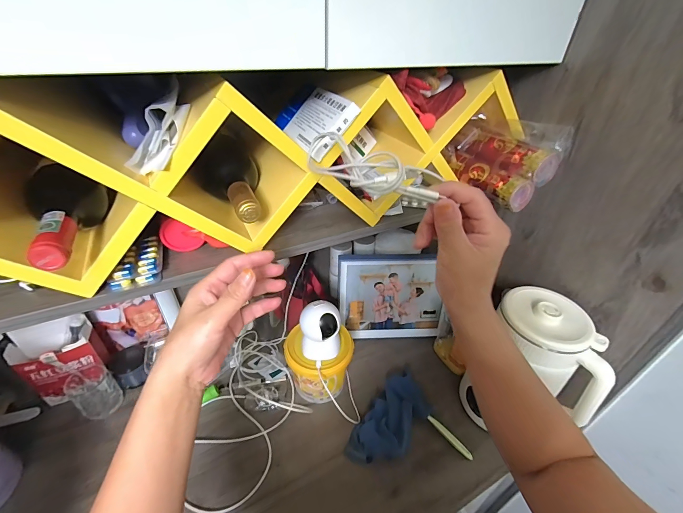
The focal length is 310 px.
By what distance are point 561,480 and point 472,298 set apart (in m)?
0.200

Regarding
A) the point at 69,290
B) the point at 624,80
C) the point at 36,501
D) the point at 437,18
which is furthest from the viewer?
the point at 437,18

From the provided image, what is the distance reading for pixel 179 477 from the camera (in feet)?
0.874

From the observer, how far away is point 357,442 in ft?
1.887

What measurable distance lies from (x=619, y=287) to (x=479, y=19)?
513mm

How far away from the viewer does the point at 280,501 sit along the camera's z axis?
518 millimetres

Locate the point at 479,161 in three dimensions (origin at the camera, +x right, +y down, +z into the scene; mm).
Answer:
(228, -157, 520)

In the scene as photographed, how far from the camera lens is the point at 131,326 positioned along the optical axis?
2.270 feet

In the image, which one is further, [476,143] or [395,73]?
[476,143]

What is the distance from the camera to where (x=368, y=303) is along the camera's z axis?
761 mm

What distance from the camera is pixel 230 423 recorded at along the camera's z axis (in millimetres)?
618

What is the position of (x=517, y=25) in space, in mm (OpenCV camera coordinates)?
(290, -380, 518)

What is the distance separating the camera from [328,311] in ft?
1.834

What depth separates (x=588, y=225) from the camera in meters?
0.491

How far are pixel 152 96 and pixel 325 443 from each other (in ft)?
2.096

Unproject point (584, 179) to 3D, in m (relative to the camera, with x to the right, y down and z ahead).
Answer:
(0.370, -0.117, 0.479)

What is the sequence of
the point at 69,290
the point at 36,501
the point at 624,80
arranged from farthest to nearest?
1. the point at 36,501
2. the point at 624,80
3. the point at 69,290

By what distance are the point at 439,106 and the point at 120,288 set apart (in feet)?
1.600

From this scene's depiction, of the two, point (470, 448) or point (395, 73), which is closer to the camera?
point (395, 73)

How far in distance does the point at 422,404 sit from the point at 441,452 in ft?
0.277

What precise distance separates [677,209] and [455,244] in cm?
35.6

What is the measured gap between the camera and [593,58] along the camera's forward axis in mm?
428

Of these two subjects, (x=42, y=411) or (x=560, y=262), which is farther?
(x=42, y=411)
